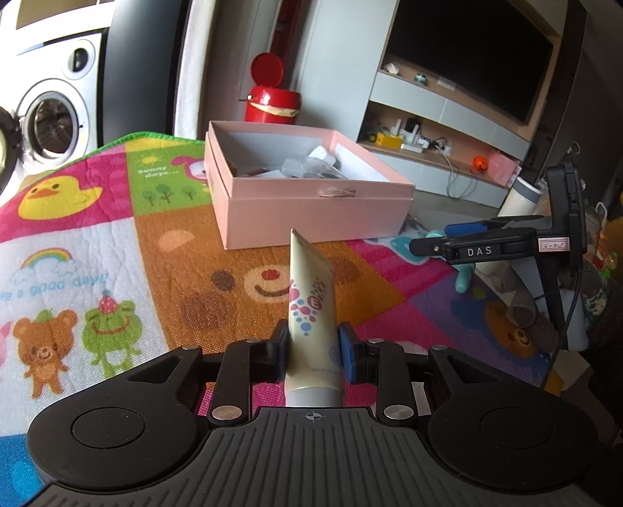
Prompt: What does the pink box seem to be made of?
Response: Cardboard

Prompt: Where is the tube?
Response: The tube is between the gripper's black fingers, in front of the pink box.

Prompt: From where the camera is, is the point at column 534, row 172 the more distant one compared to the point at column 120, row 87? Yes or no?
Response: Yes

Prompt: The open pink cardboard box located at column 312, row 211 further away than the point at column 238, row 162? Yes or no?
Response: No

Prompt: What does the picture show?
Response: A black gripper holds a pale tube above a colourful cartoon-print mat with an open pink box, in a room with a washing machine and a wall-mounted TV.

